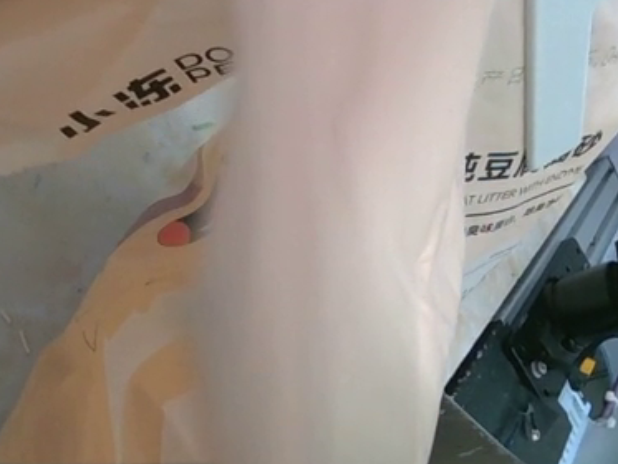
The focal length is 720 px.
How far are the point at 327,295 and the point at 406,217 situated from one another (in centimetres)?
1.3

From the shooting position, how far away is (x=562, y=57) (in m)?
0.18

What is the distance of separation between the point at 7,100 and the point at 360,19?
136mm

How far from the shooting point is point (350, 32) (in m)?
0.07

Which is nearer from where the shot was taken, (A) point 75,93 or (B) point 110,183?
(A) point 75,93

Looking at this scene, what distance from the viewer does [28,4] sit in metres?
0.16

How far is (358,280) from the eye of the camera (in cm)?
6.8

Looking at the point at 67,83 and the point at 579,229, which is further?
the point at 579,229

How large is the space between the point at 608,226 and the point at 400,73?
2.554ft

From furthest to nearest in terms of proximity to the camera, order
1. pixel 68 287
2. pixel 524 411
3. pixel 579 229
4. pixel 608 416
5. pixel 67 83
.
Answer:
1. pixel 579 229
2. pixel 608 416
3. pixel 524 411
4. pixel 68 287
5. pixel 67 83

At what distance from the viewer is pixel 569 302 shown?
576 millimetres

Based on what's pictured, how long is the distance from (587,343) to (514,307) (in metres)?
0.07

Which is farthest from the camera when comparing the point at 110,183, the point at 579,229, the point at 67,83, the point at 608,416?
the point at 579,229

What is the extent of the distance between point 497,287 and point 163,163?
1.009 feet

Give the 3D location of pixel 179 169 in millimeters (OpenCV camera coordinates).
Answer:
(-66, -32, 385)

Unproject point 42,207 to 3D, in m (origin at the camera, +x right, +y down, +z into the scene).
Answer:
(-0.115, -0.010, 0.325)

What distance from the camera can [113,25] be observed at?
169 mm

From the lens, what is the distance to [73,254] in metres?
0.33

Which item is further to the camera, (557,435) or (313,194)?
(557,435)

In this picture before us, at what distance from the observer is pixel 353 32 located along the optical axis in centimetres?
7.1

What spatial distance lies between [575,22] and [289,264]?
0.469ft

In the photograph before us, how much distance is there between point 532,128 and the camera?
202mm

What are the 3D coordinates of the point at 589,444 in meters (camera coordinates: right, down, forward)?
(0.236, 0.180, 0.577)
